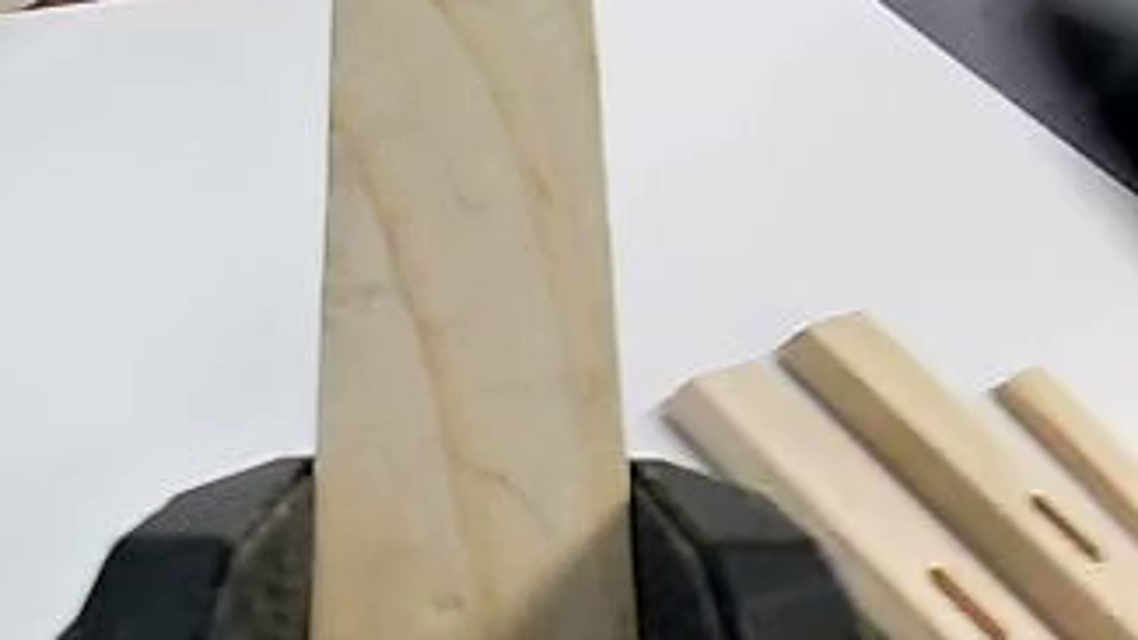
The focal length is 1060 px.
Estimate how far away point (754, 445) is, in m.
0.36
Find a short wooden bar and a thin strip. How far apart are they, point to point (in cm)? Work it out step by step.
Short wooden bar: at (470, 347), depth ~ 9.6 cm
Thin strip: at (1132, 501), depth ~ 40.0 cm
Gap in the image plane ~ 25.9 cm
Depth gap = 40.0 - 9.6 = 30.4 cm
Total distance = sqrt(gap in the image plane**2 + depth gap**2) = sqrt(25.9**2 + 30.4**2) = 39.9 cm
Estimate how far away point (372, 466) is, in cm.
9.2
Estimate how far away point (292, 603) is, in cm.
8.5
